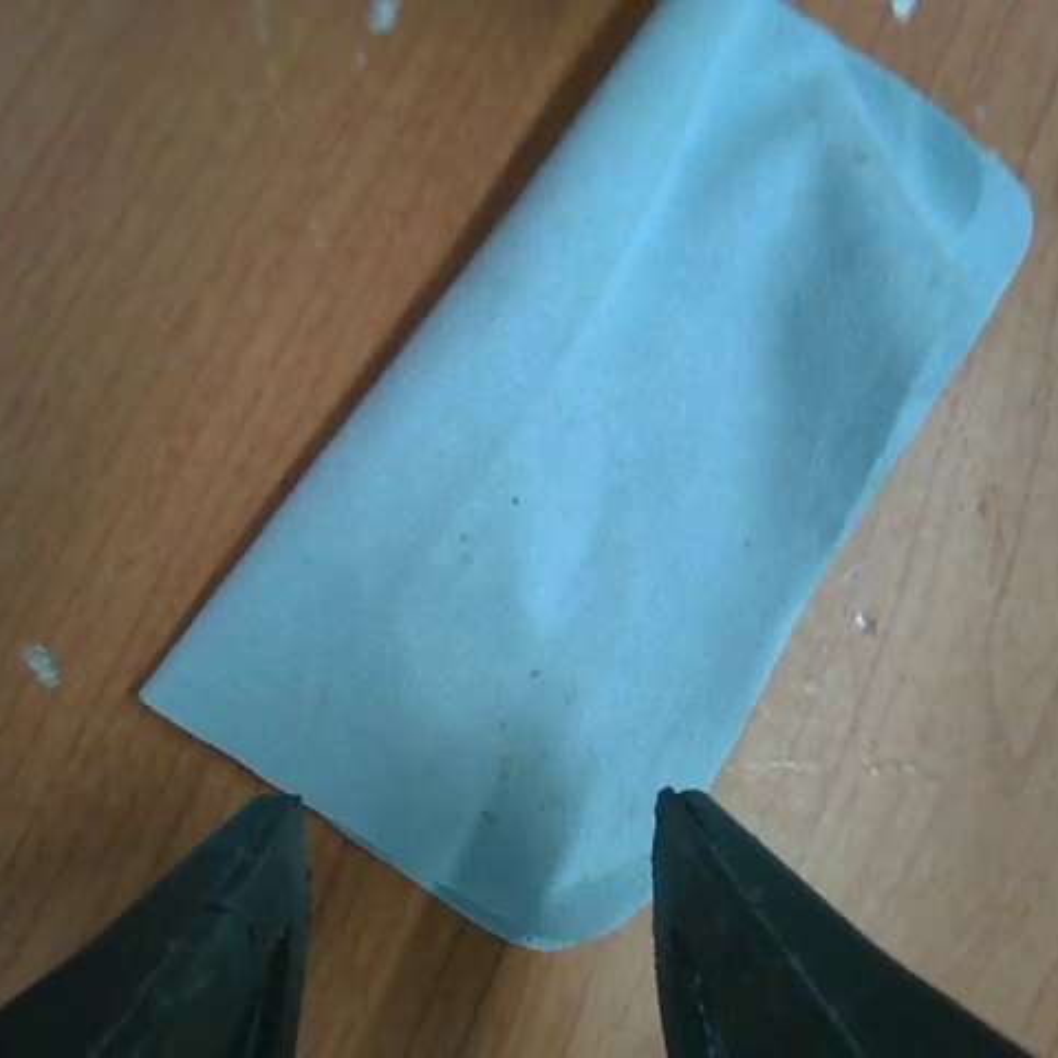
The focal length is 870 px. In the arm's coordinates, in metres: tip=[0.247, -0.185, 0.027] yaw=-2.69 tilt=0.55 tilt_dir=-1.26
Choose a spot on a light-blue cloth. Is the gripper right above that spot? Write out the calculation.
Light-blue cloth: at (521, 605)
Where the gripper would land: (465, 810)
Offset right in the image ≈ 0.008 m
Offset up in the image ≈ 0.027 m
Image right, in the arm's axes = (cos(yaw), sin(yaw)) = (cos(-2.69), sin(-2.69)) = (-0.900, -0.436)
Image up, in the arm's axes = (-sin(yaw), cos(yaw)) = (0.436, -0.900)
Move = offset right × image right + offset up × image up = 0.008 × (-0.900, -0.436) + 0.027 × (0.436, -0.900) = (0.005, -0.028) m
Goal = tip + move = (0.247, -0.185) + (0.005, -0.028) = (0.252, -0.213) m
Length of the move = √(0.005² + (-0.028)²) = 0.028 m
Lined up (within 0.02 m)? 0.028 ≥ 0.02, so no
